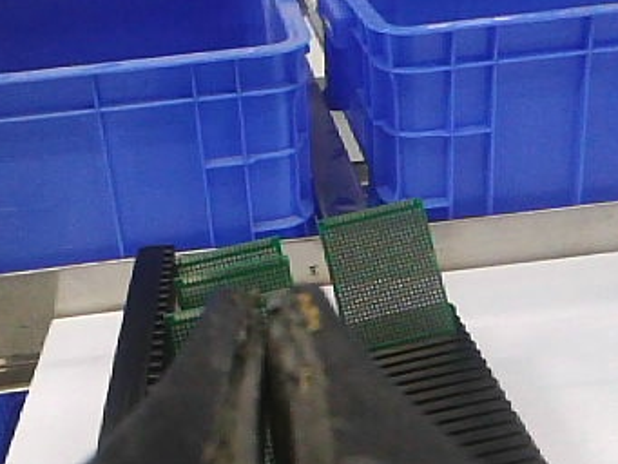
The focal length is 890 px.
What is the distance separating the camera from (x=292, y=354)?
0.328ft

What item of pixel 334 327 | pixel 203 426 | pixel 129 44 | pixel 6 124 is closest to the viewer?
pixel 203 426

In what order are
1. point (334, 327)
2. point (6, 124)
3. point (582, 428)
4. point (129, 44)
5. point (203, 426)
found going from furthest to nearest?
point (129, 44) > point (6, 124) > point (582, 428) > point (334, 327) > point (203, 426)

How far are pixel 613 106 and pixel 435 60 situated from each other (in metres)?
0.13

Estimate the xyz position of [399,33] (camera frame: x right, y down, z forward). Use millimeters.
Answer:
(59, -128, 567)

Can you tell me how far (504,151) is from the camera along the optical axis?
62.6cm

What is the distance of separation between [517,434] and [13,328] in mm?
373

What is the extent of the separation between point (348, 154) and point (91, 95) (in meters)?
0.28

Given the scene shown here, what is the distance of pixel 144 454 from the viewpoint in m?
0.08

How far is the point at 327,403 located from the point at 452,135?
21.26 inches

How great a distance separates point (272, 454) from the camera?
0.11m

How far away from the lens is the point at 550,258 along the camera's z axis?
65.8 centimetres

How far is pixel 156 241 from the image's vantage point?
62.5 centimetres

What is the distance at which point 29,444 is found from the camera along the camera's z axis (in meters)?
0.48

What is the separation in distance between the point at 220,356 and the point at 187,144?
50.0cm

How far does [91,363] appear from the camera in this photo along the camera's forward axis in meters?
0.56

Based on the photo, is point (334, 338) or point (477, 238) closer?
point (334, 338)

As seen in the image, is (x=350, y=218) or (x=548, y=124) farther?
(x=548, y=124)

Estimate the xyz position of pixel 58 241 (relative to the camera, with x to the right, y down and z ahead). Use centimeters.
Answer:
(-17.4, 0.7, 61.5)

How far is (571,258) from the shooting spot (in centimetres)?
65.8

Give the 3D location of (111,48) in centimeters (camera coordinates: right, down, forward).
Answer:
(-19.3, -17.9, 84.9)

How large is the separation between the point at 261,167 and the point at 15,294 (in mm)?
193

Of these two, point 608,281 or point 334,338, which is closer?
point 334,338
